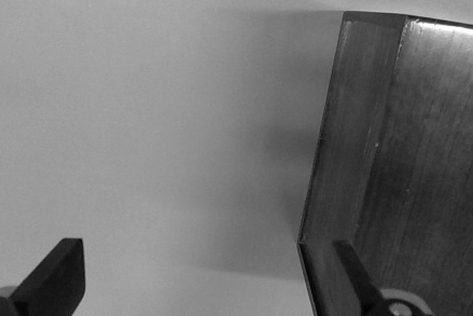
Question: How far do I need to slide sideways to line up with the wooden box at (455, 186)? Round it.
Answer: Maybe 0.21 meters to the right.

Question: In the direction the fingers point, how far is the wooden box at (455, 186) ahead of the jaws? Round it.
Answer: Around 0.21 meters forward.

